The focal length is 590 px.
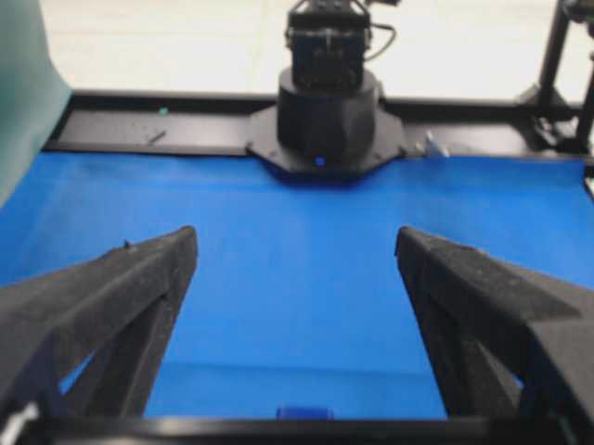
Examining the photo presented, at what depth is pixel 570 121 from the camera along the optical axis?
0.838 meters

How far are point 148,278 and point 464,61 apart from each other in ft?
7.735

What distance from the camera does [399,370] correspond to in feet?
1.552

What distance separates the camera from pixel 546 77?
821 mm

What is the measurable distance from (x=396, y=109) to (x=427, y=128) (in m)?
0.061

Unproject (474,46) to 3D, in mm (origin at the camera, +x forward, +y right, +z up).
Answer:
(2424, 773, 708)

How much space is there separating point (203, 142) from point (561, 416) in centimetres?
72.5

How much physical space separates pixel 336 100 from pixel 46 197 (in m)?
0.346

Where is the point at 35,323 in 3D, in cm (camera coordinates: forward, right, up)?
(9.4, -4.0, -1.7)

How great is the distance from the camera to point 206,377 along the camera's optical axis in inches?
18.37

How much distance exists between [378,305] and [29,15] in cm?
59.5

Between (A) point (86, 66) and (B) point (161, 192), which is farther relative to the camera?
(A) point (86, 66)

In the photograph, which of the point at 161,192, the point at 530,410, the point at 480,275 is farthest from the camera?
the point at 161,192

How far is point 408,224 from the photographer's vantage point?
2.062 ft

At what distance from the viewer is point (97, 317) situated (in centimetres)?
10.4

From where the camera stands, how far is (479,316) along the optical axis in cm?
10.7

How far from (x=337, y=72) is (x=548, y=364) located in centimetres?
62.3

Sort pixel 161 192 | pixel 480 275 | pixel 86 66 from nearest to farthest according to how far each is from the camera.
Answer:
1. pixel 480 275
2. pixel 161 192
3. pixel 86 66

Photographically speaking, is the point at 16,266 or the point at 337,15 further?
the point at 337,15

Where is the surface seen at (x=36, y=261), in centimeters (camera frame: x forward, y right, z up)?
(58.0, -24.6, -4.3)

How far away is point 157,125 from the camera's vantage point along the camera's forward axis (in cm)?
82.1

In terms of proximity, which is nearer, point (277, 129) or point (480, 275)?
point (480, 275)

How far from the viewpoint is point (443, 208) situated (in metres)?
0.652
